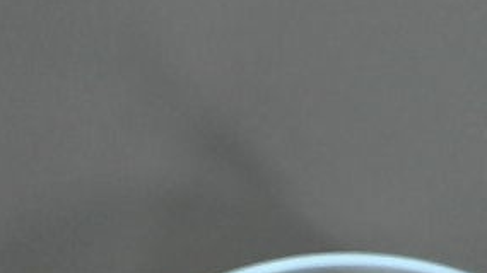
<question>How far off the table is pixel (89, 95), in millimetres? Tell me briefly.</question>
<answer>It's 0 mm up.</answer>
